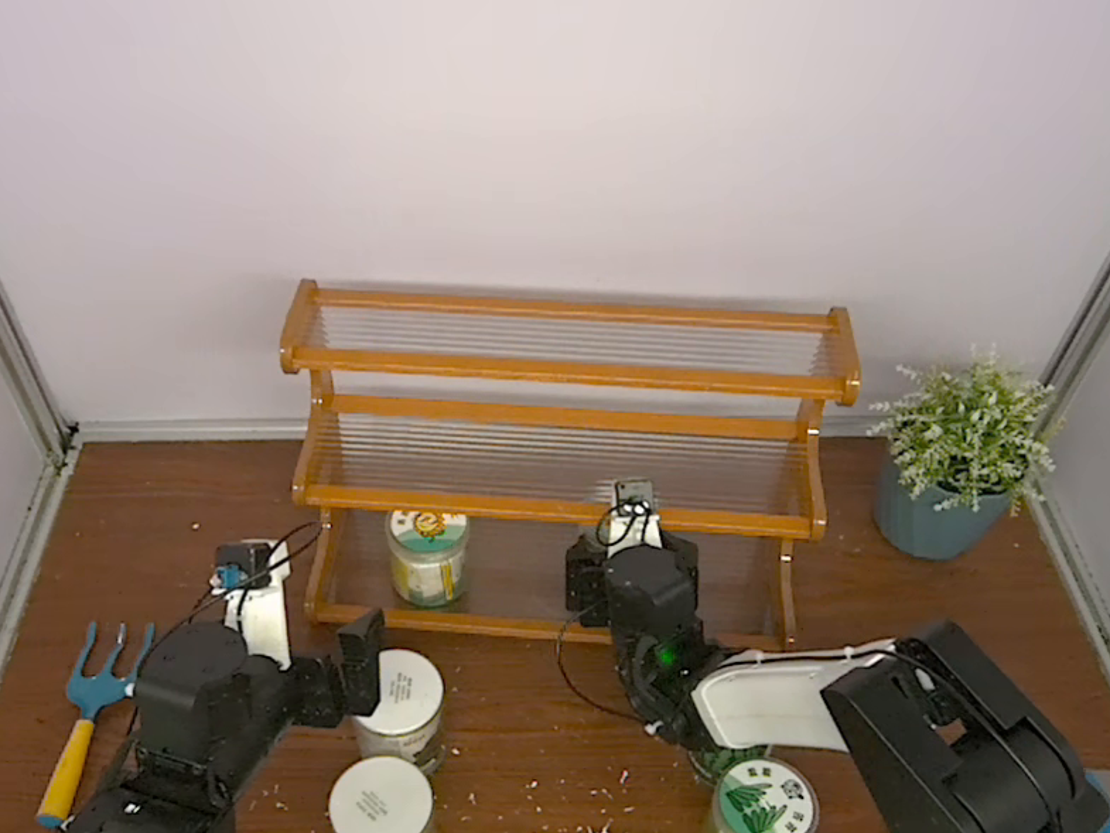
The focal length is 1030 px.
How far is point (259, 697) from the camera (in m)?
0.704
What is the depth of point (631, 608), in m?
0.799
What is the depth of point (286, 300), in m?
0.911
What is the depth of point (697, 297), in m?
1.138
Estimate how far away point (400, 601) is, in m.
1.058
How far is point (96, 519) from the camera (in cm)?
116.4
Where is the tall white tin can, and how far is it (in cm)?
(381, 808), 82.6 cm
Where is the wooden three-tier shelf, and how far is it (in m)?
(522, 422), 0.978 m
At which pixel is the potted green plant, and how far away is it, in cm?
(933, 492), 101.1 cm
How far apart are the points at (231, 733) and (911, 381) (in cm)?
76.2
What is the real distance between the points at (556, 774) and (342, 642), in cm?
30.7
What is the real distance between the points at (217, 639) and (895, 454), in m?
0.712
